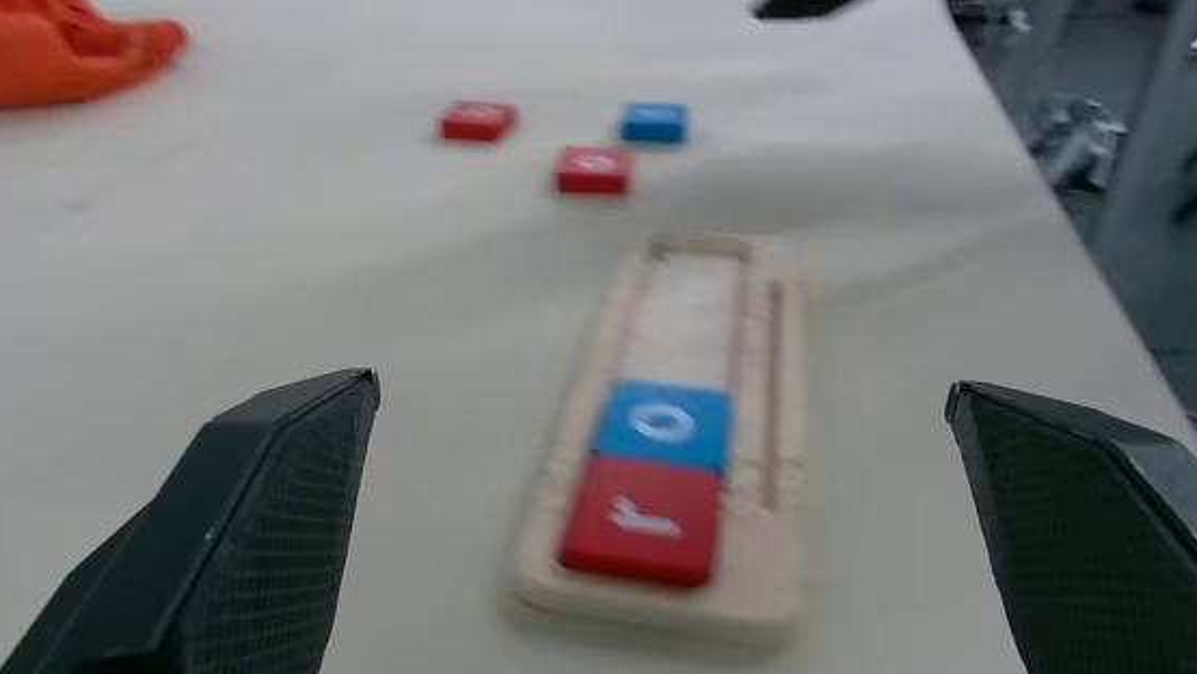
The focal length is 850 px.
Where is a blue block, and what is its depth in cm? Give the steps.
Pixel: (651, 124)
Opposite edges: (623, 124), (686, 124)
Apparent size = 686 - 623 = 63 px
True size ≈ 2.8 cm
Depth = focal length * true size / apparent size = 850 * 2.8 / 63 = 37.8 cm
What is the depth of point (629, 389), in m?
0.195
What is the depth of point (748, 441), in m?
0.187
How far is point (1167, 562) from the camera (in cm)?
6.4
